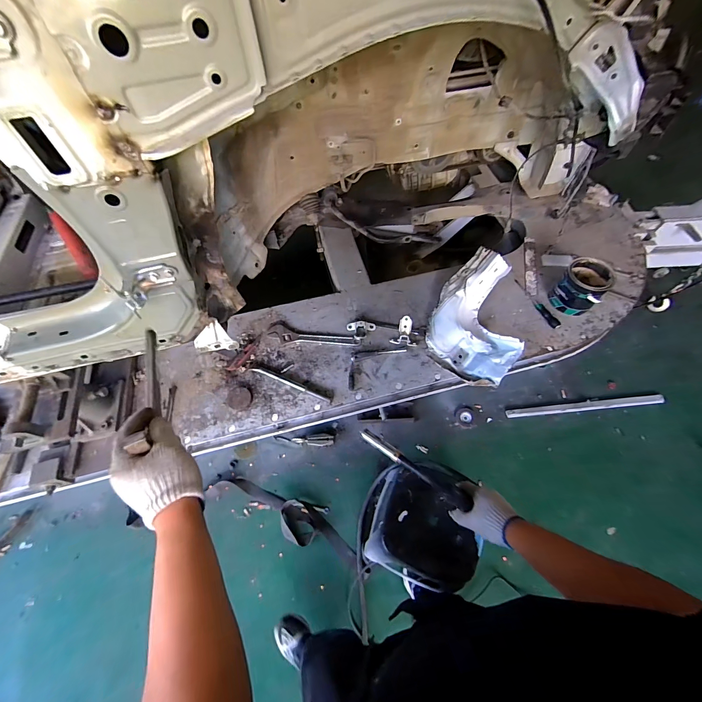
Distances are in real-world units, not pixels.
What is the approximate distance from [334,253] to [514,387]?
3.595 ft

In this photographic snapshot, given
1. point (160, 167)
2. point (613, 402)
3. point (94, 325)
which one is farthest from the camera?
point (613, 402)

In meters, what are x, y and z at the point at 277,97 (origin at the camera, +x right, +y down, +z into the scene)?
(-0.151, -0.523, 0.668)

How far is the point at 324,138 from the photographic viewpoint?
0.795 meters

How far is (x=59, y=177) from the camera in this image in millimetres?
456

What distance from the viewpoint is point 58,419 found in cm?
85.6

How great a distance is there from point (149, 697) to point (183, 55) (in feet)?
2.211

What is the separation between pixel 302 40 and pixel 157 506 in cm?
58.4

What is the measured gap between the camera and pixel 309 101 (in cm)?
71.7

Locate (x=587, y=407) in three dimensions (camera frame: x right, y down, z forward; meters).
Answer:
(1.177, 0.278, 1.610)

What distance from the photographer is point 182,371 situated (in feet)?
3.938

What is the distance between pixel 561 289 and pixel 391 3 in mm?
1139

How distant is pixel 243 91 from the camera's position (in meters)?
0.432

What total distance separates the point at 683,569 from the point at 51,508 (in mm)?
2499

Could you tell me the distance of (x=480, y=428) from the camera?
158.3 centimetres

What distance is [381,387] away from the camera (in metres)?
1.131

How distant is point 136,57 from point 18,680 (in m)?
2.011

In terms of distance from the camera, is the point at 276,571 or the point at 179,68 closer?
the point at 179,68

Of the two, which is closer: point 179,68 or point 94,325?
point 179,68

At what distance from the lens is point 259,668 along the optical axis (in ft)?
3.872

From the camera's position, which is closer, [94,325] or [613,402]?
[94,325]

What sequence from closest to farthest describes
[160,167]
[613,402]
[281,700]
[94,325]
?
1. [160,167]
2. [94,325]
3. [281,700]
4. [613,402]

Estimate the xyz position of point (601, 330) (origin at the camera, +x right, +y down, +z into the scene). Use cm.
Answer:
(95.1, -7.9, 123.2)
